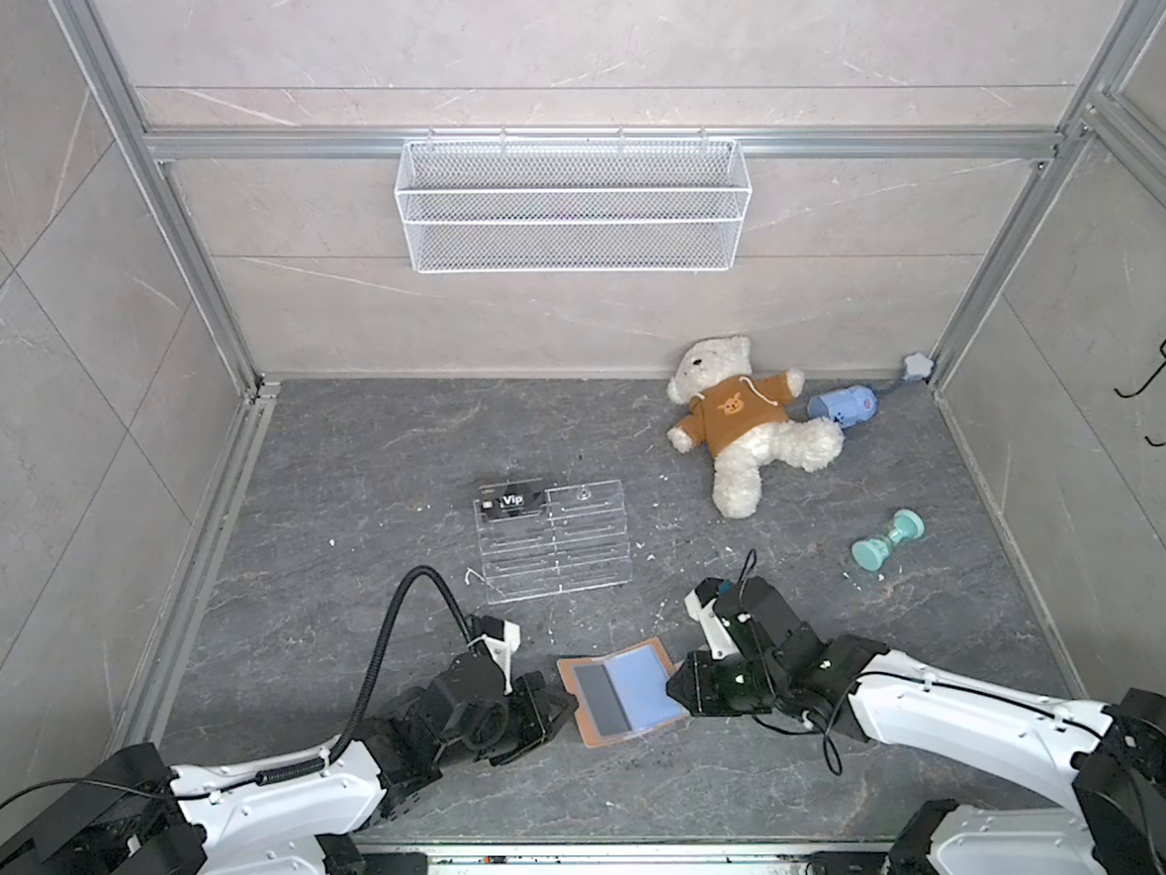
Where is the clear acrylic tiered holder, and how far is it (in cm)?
(553, 537), 96.9 cm
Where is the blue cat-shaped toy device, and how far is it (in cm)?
(851, 408), 113.1 cm
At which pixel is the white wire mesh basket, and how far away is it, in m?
(502, 195), 0.923 m
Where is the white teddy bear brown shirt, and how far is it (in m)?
(742, 419), 1.064 m
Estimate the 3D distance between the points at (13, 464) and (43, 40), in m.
0.467
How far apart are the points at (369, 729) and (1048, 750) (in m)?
0.518
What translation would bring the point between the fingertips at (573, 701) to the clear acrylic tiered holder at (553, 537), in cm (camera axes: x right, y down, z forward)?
-2.4, -16.9, 14.0
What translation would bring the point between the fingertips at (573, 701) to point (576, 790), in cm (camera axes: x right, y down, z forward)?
0.3, 9.9, -0.8
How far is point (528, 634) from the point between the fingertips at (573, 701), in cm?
13.1
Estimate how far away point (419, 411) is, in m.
1.189
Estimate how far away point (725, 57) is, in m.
0.865
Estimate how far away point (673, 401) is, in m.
1.186
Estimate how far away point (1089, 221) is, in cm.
93.1
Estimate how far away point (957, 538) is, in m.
1.035
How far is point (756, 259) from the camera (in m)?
1.079
